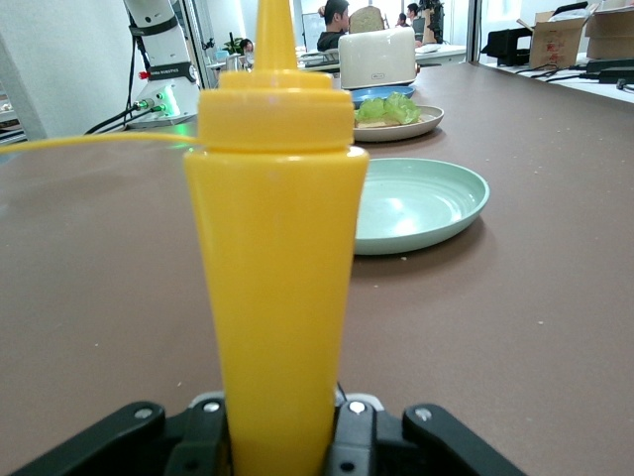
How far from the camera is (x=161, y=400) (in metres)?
0.200

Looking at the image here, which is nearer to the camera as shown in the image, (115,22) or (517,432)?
(517,432)

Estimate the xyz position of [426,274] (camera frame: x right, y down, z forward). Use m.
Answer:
(0.077, 0.025, 0.275)

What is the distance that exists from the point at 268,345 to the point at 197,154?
40 mm

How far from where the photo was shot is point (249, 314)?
76 millimetres

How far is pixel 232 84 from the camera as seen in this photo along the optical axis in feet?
0.217

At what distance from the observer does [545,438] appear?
0.518 ft

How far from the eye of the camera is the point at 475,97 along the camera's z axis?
876mm

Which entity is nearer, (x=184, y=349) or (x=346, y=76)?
(x=184, y=349)

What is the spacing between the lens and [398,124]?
2.074ft

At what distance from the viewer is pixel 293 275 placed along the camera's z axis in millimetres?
72

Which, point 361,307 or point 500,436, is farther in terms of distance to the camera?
point 361,307

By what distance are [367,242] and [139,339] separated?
16.7 cm

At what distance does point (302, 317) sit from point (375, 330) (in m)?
0.161

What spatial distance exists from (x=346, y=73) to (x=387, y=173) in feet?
2.915

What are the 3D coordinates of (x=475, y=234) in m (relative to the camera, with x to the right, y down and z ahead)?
(0.130, -0.004, 0.317)

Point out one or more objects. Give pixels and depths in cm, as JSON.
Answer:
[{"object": "yellow bottle", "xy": [277, 268], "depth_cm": 7.1}]

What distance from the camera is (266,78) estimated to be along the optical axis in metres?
0.065
